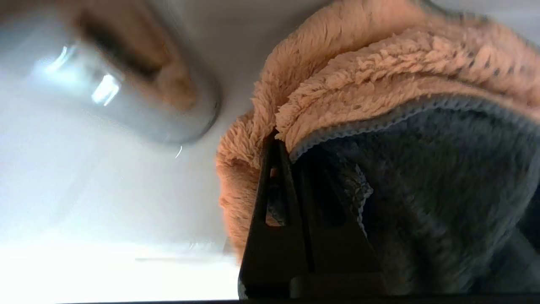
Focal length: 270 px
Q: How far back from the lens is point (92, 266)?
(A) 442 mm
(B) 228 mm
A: B
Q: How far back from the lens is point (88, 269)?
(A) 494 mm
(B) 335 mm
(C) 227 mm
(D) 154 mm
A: C
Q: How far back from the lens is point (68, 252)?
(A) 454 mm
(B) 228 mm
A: B
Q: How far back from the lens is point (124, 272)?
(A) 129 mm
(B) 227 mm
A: B
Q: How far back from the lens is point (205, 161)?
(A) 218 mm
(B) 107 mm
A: A
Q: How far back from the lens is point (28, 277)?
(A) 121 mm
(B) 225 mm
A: B
